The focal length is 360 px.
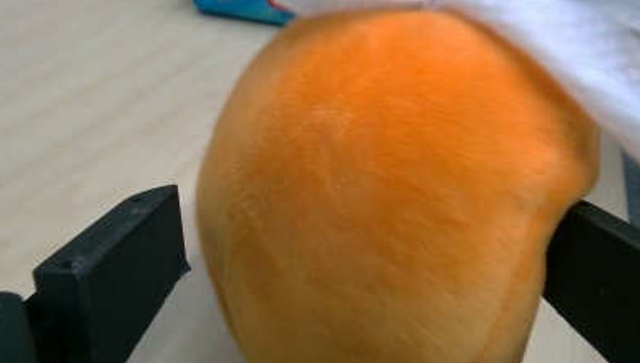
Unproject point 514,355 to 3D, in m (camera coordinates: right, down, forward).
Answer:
(0.033, 0.030, 0.062)

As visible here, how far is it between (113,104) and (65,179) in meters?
0.06

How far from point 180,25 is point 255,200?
0.27 meters

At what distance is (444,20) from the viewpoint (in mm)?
68

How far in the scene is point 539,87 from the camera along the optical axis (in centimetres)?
6.2

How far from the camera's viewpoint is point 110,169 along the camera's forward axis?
185 millimetres

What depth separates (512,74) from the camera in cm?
6.2

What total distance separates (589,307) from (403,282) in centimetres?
4.1

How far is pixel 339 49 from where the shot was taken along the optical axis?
6.8cm

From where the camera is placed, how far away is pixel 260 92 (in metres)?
0.07

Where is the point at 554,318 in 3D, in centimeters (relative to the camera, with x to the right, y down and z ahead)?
(10.0, 5.8, 15.4)

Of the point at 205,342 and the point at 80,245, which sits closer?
the point at 80,245

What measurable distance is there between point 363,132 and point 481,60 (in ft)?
0.08

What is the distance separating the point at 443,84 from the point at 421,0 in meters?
0.02

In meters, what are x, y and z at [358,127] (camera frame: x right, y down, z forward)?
(0.007, -0.009, 0.062)

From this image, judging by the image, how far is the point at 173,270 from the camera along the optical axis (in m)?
0.09

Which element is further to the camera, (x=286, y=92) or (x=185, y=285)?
(x=185, y=285)

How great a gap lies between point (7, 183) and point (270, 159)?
0.585 feet

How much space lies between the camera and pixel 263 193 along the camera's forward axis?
2.65 inches

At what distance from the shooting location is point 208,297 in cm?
14.7
